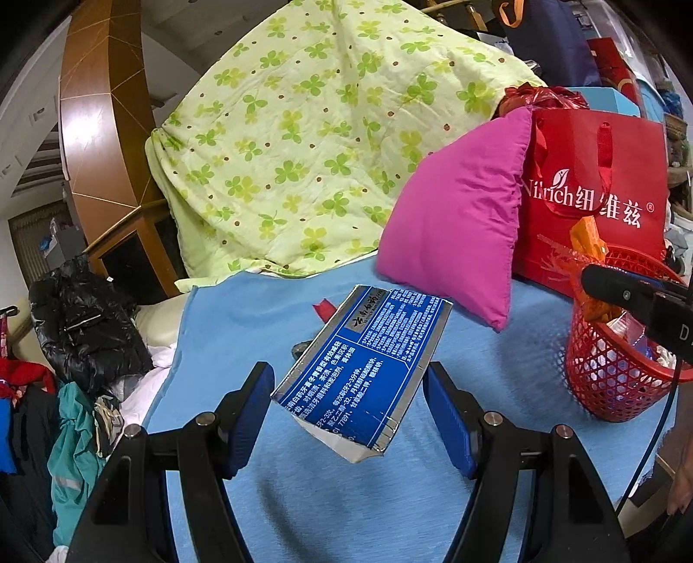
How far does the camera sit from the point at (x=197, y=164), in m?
Around 0.86 m.
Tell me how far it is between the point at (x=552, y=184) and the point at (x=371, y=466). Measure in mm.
Straight line: 502 mm.
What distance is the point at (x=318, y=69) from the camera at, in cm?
About 78 cm.
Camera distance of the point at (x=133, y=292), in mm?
872 mm, roughly.
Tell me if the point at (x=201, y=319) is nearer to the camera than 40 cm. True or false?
False
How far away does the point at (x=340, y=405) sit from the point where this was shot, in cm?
Its depth is about 10 cm.
